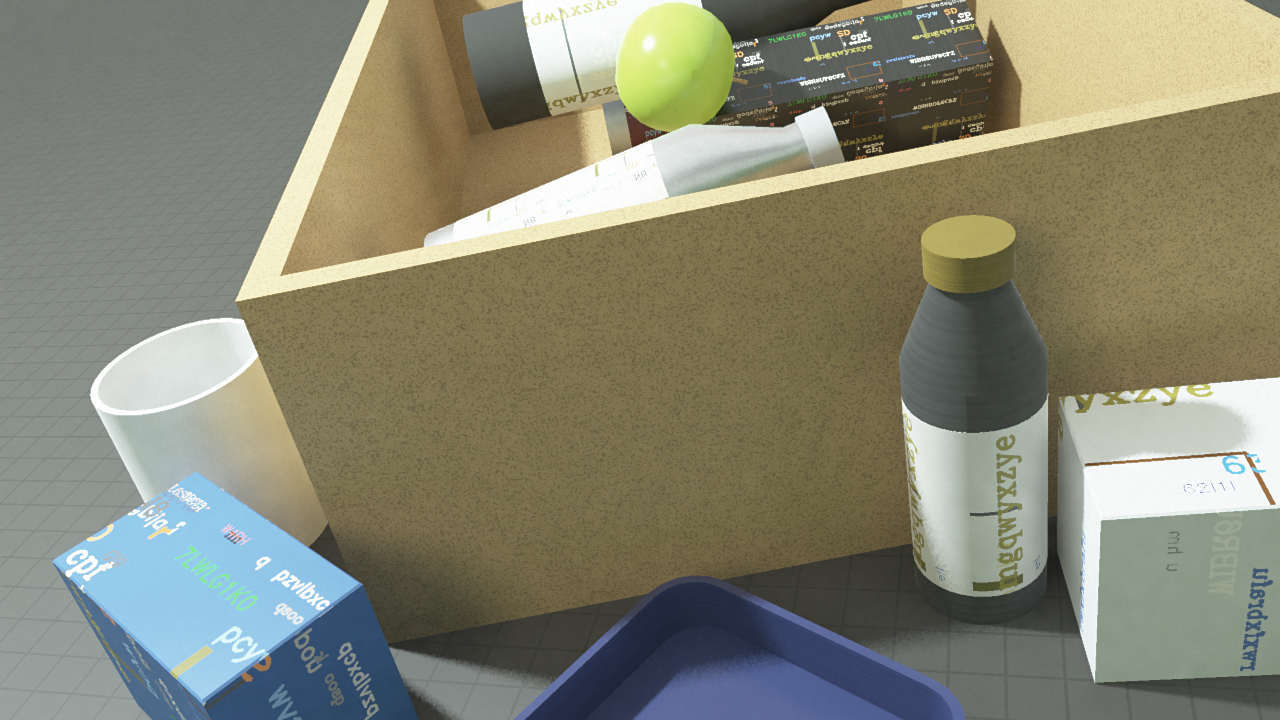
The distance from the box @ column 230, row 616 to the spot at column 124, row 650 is 6.3 cm.
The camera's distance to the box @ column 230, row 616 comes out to 40.4 cm.
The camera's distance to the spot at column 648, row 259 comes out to 41.3 cm.
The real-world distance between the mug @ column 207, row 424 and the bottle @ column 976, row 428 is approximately 32.1 cm.
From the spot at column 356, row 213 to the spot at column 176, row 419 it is 12.4 cm.
